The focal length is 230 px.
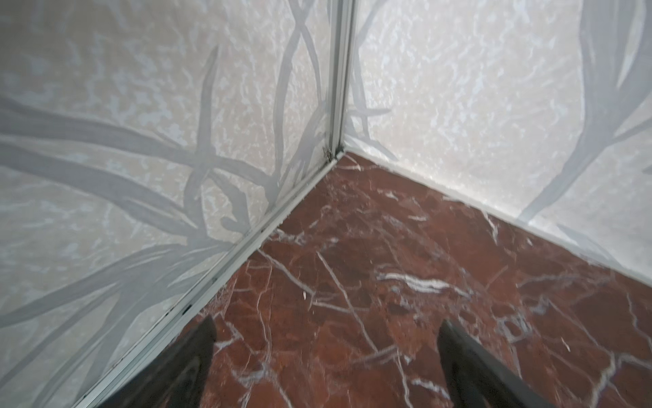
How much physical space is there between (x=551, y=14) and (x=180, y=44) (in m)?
0.409

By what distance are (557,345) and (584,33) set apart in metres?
0.344

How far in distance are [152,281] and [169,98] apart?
0.209 metres

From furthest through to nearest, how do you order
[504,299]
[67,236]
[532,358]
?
[504,299] → [532,358] → [67,236]

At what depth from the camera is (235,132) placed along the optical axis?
305mm

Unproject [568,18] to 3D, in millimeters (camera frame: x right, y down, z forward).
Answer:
(280, -198, 263)

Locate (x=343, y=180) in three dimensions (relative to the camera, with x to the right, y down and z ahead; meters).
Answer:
(0.036, -0.040, 0.438)

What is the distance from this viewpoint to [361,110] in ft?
1.533

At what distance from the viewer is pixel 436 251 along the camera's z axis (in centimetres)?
35.2

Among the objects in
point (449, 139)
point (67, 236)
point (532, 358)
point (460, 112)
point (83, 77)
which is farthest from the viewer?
point (449, 139)

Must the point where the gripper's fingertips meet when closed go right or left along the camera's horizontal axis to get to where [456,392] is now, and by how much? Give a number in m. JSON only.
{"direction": "right", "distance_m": 0.048}

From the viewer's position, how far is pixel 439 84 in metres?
0.367

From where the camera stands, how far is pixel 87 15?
0.159m

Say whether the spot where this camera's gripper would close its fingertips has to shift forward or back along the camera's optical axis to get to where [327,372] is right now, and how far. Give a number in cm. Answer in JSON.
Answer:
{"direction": "forward", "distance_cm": 15.7}

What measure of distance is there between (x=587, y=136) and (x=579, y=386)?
11.40 inches

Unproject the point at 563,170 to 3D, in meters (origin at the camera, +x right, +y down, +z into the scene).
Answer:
(0.362, -0.046, 0.346)

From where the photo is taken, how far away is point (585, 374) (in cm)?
26.0

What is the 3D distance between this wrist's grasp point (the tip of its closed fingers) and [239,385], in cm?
21.4

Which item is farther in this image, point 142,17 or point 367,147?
point 367,147

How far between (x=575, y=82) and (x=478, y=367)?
395mm

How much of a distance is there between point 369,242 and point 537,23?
0.331 metres

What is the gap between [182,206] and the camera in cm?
28.4

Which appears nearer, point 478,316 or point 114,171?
point 114,171

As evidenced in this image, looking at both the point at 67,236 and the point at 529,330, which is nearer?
the point at 67,236

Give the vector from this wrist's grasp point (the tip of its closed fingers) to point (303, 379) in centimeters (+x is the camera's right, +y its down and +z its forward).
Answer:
(-2.2, 12.7, 15.2)

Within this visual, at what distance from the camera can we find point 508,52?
1.000 feet

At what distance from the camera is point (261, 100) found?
1.052 ft
